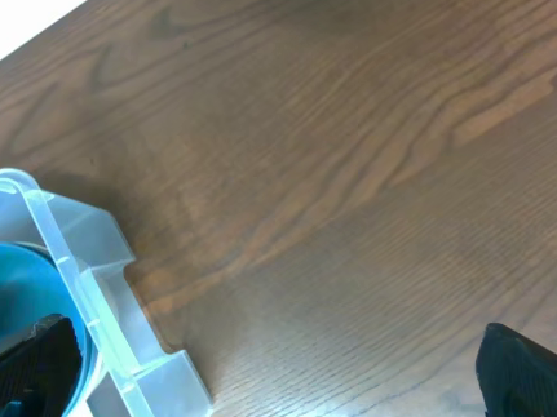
Prompt: Give me the range from the camera to pixel (138, 279).
Response: That's 431 mm.

Prompt: How far away from the viewer does pixel (292, 233) sit?
Response: Maybe 408 mm.

Prompt: Guess how far pixel (454, 84) is from the lens.
Response: It's 391 mm away.

Prompt: Along the viewing direction, how far away is pixel (186, 367)?
Response: 399 mm.

Prompt: Give the depth of pixel (354, 236) relative to the camera.
Response: That's 398 mm.

Prompt: Could you estimate how far pixel (291, 375) is from the camera?
Response: Depth: 400 mm.

Prompt: Tell me the distance from the viewpoint to pixel (197, 302).
Response: Around 419 mm.

